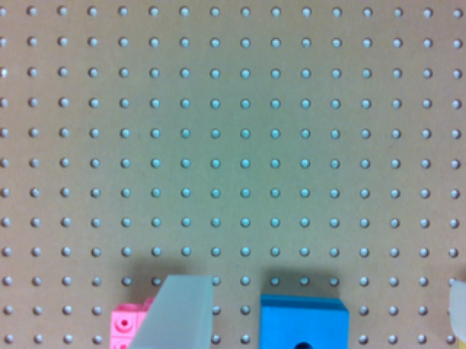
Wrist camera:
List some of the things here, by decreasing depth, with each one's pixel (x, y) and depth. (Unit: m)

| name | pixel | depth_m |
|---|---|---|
| blue plastic block | [287, 322] | 0.344 |
| pink toy brick | [125, 319] | 0.337 |

